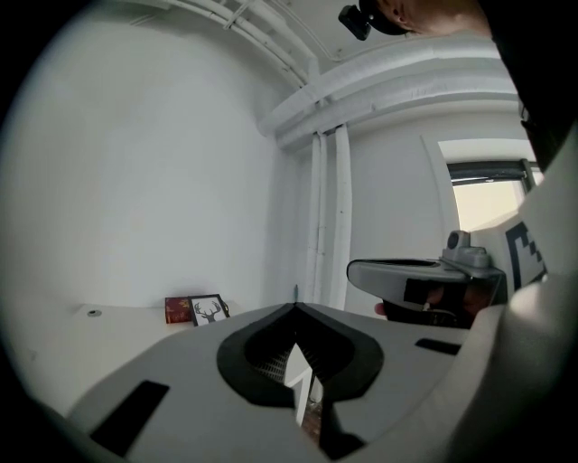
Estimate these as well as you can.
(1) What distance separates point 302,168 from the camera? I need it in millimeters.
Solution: 1242 mm
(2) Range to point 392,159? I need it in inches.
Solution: 28.9 in
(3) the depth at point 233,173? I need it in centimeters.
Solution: 77.5 cm
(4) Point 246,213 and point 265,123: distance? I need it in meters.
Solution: 0.715 m
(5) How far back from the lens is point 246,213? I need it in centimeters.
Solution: 83.8 cm
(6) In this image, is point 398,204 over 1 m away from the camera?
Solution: no
